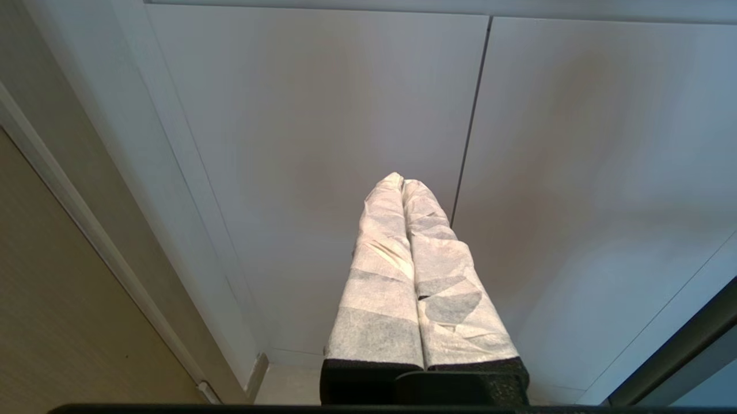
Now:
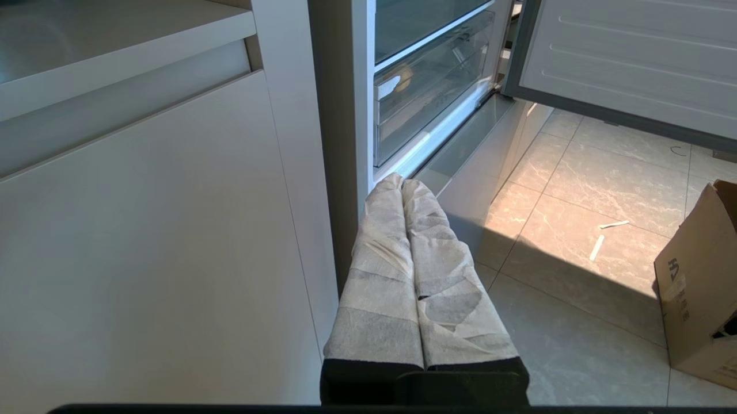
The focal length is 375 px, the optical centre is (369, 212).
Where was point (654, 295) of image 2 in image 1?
out of view
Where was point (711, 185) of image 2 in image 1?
out of view
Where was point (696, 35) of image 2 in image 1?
out of view
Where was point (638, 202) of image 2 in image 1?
out of view
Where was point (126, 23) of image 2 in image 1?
out of view
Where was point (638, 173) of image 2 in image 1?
out of view
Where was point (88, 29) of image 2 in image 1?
out of view
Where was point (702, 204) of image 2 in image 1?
out of view
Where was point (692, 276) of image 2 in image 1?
out of view
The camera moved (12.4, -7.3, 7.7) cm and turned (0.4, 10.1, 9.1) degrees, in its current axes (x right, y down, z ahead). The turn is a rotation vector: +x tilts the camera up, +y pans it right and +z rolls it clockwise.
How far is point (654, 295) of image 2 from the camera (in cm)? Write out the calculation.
Match in image 1: out of view, so can't triangulate
Estimated depth ≈ 143.9 cm
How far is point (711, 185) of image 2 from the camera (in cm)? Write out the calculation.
Match in image 1: out of view, so can't triangulate
Estimated depth ≈ 126.9 cm
